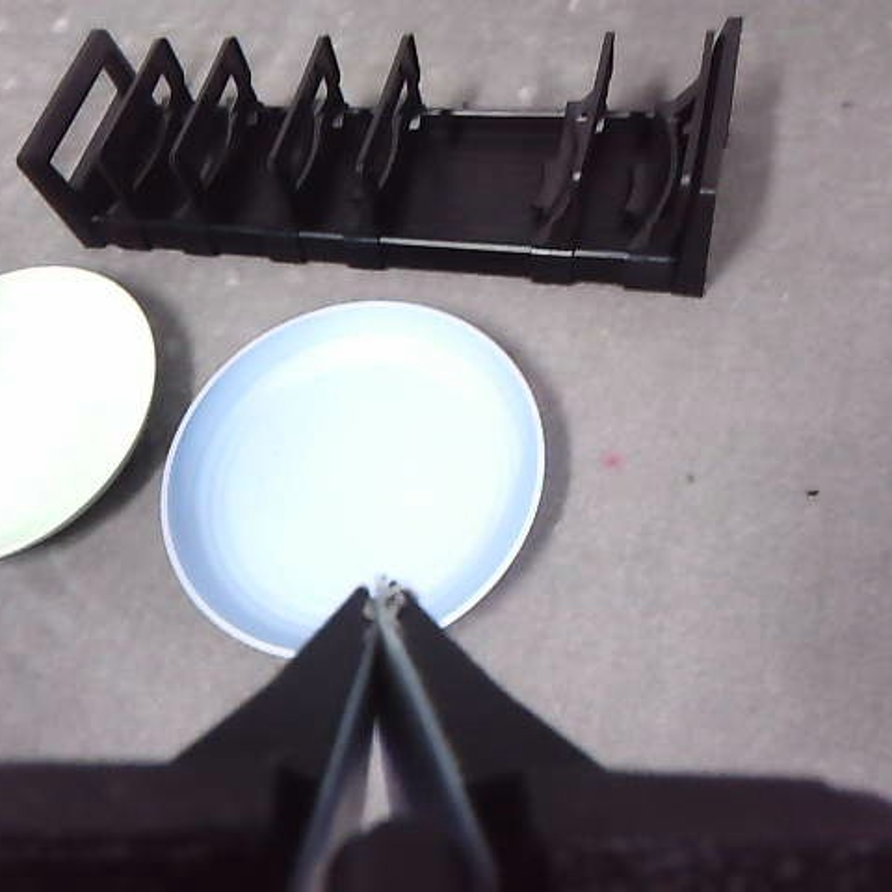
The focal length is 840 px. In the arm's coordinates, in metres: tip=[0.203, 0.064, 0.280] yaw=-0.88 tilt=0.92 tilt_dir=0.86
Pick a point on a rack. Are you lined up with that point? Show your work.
Rack: at (590, 190)
Where the gripper would land if lowered straight down: (523, 836)
Gap right in the picture ≈ 0.065 m
Gap up in the picture ≈ 0.334 m
Picture right, in the arm's axes = (cos(yaw), sin(yaw)) = (cos(-0.88), sin(-0.88)) = (0.637, -0.771)
Picture up, in the arm's axes = (-sin(yaw), cos(yaw)) = (0.771, 0.637)
Move = gap right × picture right + gap up × picture up = 0.065 × (0.637, -0.771) + 0.334 × (0.771, 0.637) = (0.299, 0.163) m
Goal = tip + move = (0.203, 0.064) + (0.299, 0.163) = (0.502, 0.227) m
Distance to move = √(0.299² + 0.163²) = 0.341 m
Lined up (within 0.02 m)? 0.341 ≥ 0.02, so no
